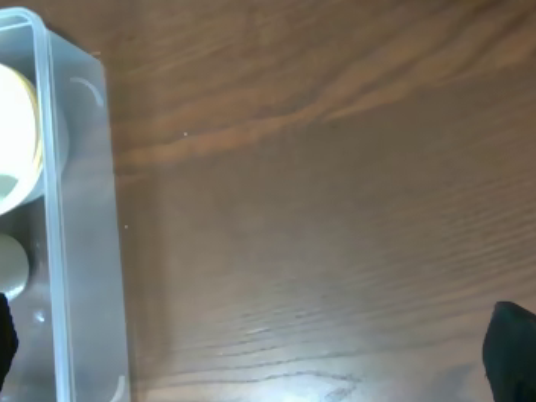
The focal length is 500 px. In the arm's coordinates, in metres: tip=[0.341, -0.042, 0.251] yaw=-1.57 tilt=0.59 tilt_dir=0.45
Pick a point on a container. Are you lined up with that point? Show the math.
Container: pixel (66, 387)
Going straight down, the gripper lands at: (348, 242)
Error right in the image ~ -0.159 m
Error up in the image ~ -0.084 m
Image right, in the arm's axes = (cos(yaw), sin(yaw)) = (cos(-1.57), sin(-1.57)) = (0.001, -1.000)
Image up, in the arm's axes = (-sin(yaw), cos(yaw)) = (1.000, 0.001)
Move = error right * image right + error up * image up = -0.159 * (0.001, -1.000) + (-0.084) * (1.000, 0.001) = (-0.084, 0.159) m
New position = tip + move = (0.341, -0.042) + (-0.084, 0.159) = (0.257, 0.117) m
Distance to move = sqrt((-0.084)**2 + 0.159**2) = 0.180 m
Lined up (within 0.02 m)? 0.180 >= 0.02, so no
